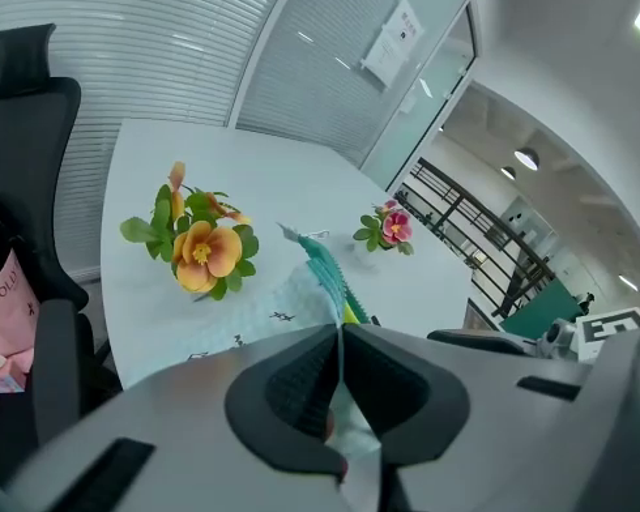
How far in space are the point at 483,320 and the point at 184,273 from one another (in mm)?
2878

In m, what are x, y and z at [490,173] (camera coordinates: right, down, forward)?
(3.155, -1.464, 2.688)

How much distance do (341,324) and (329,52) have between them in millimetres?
1034

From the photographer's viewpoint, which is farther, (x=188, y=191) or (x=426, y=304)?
(x=426, y=304)

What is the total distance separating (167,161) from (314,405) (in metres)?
0.525

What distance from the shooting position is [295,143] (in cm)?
83.7

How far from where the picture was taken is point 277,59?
52.7cm

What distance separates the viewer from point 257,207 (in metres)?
0.403

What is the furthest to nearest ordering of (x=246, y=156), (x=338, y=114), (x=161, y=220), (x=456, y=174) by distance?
(x=456, y=174) > (x=338, y=114) > (x=246, y=156) > (x=161, y=220)

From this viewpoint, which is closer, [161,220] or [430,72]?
[161,220]

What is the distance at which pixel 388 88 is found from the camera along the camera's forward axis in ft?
3.069

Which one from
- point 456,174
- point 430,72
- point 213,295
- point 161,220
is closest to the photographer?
point 161,220

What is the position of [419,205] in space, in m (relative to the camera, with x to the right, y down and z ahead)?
(1.542, -0.757, 2.748)

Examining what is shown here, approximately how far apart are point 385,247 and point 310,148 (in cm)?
73.3

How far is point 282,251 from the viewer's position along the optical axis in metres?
0.351

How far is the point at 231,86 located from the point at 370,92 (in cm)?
80.3

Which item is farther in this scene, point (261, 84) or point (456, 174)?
point (456, 174)

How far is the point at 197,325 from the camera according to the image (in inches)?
8.30

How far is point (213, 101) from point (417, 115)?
1.804 metres

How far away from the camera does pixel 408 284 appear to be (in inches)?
17.81

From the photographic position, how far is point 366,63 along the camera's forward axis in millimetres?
707

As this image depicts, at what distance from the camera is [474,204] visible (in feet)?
6.123

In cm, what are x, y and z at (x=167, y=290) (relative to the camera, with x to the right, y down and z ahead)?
(-18.9, 4.7, 21.7)
